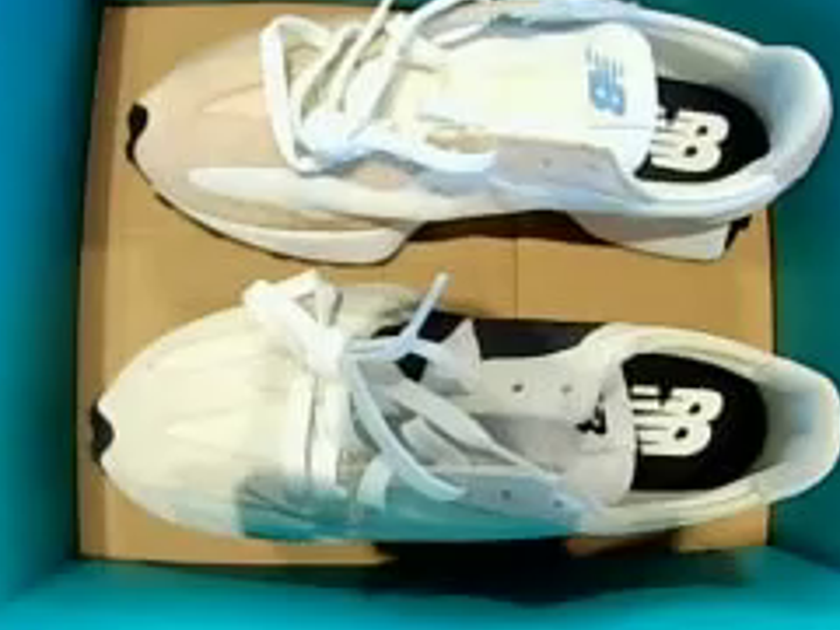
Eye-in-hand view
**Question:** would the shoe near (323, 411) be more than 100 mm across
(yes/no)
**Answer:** No

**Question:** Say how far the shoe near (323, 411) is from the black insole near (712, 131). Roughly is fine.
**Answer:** Best guess: 218 mm.

